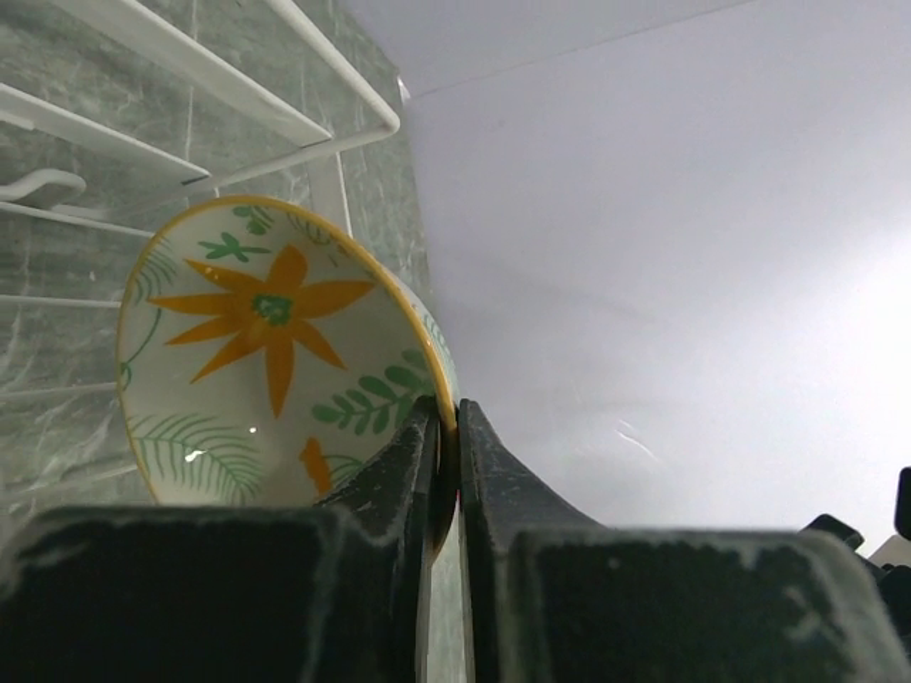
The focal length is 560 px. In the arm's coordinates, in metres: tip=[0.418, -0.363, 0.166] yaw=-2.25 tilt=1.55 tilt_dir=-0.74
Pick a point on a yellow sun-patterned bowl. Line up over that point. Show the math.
Yellow sun-patterned bowl: pixel (276, 355)
Spot straight below the gripper: (194, 458)
Offset right in the image: about -0.009 m, after correcting for the viewing angle (in raw pixels, the point is right of the landing spot)
Offset up in the image: about 0.027 m
Image right, in the arm's axes = (cos(yaw), sin(yaw)) = (cos(-2.25), sin(-2.25)) = (-0.628, -0.778)
Image up, in the arm's axes = (-sin(yaw), cos(yaw)) = (0.778, -0.628)
Move = offset right * image right + offset up * image up = -0.009 * (-0.628, -0.778) + 0.027 * (0.778, -0.628) = (0.027, -0.010) m
Target = tip + move = (0.418, -0.363) + (0.027, -0.010) = (0.445, -0.373) m
Distance to move = sqrt(0.027^2 + (-0.010)^2) = 0.029 m
Lined up already (within 0.02 m)? 0.029 >= 0.02, so no
